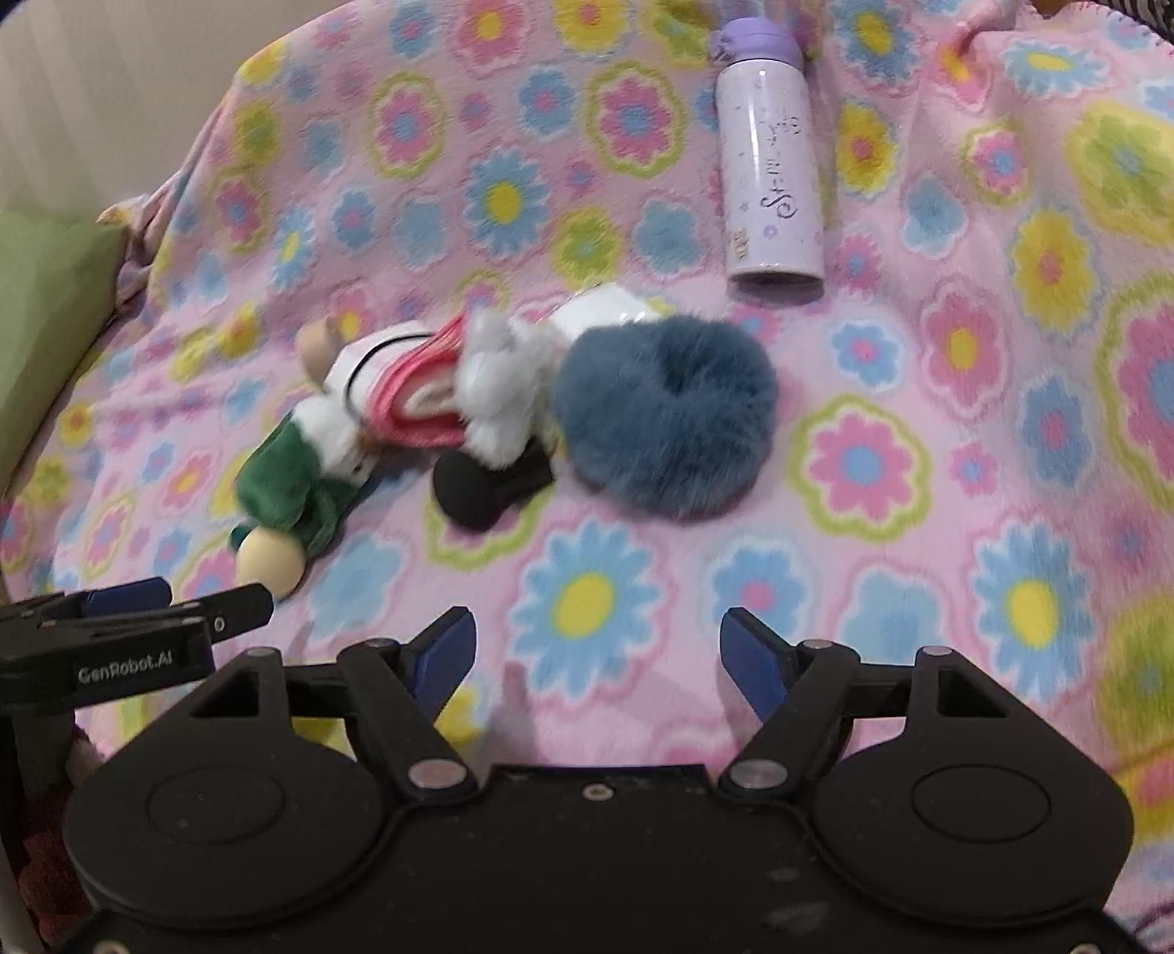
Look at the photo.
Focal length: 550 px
The blue fluffy scrunchie is approximately 10 centimetres in width.
The distance between the lens and the blue fluffy scrunchie is 22 centimetres.
